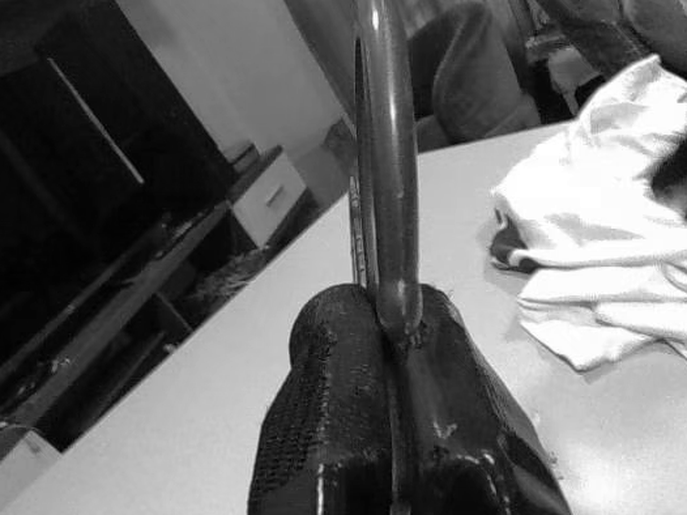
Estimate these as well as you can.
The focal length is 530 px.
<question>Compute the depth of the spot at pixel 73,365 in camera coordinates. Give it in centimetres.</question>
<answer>124.5 centimetres</answer>
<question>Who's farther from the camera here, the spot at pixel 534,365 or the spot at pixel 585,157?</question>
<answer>The spot at pixel 585,157</answer>
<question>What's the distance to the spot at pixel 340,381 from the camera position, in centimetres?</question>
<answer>6.5 centimetres</answer>
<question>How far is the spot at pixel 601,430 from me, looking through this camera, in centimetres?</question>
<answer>27.1 centimetres</answer>
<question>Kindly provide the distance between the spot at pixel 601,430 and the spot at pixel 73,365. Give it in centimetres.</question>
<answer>125.6 centimetres</answer>
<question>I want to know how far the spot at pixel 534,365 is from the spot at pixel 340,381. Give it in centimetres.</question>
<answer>29.6 centimetres</answer>
